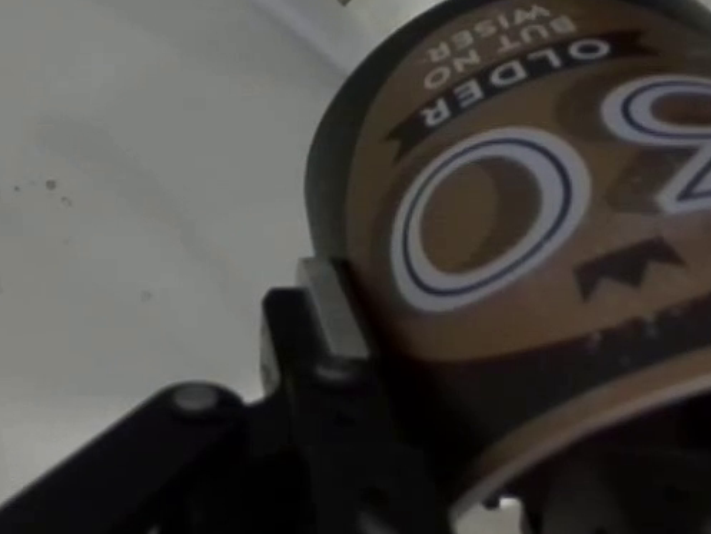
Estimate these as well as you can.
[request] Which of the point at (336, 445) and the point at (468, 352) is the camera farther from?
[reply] point at (468, 352)
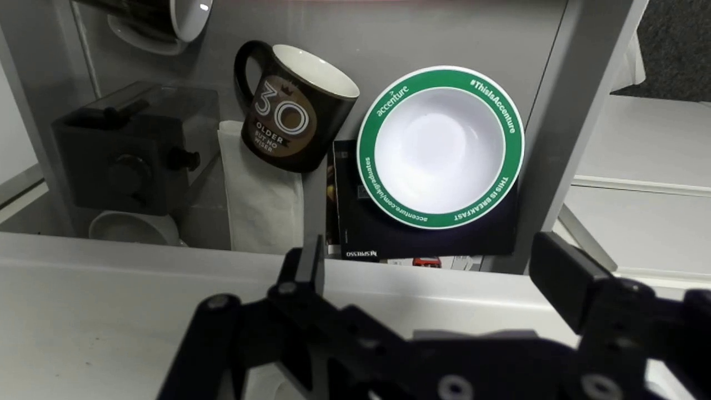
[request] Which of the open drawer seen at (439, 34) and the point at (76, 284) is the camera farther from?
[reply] open drawer seen at (439, 34)
